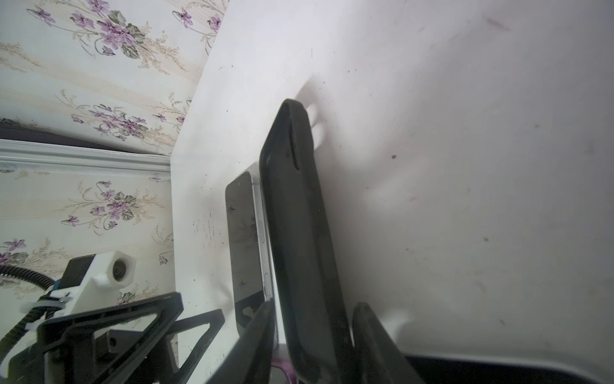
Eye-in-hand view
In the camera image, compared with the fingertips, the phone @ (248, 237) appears higher.
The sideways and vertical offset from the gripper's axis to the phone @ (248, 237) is 2.2in left and 1.5in down.
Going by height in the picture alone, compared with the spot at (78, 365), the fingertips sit higher.
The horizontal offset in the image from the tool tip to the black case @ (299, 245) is 0.2in left.
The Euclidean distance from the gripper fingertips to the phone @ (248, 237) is 4.7in.
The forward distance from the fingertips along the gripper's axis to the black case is 1.8in.
